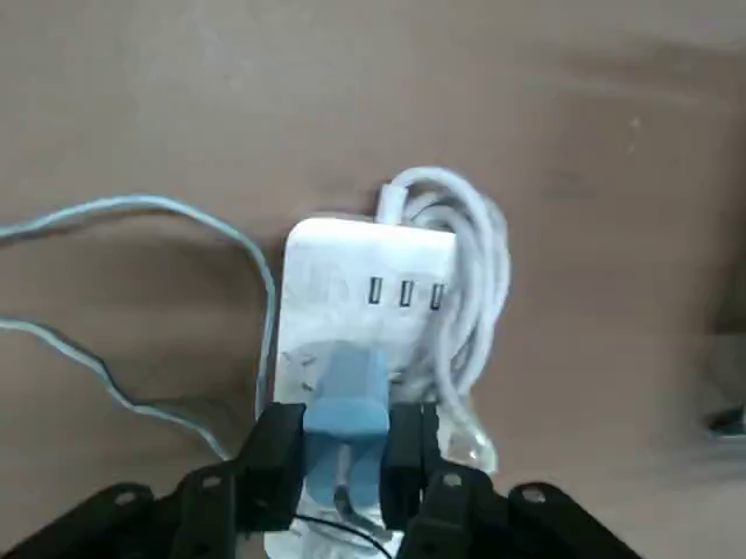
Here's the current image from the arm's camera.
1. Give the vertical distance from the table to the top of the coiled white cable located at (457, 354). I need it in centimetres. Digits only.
6.4
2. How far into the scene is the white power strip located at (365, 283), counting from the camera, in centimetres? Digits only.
19.1
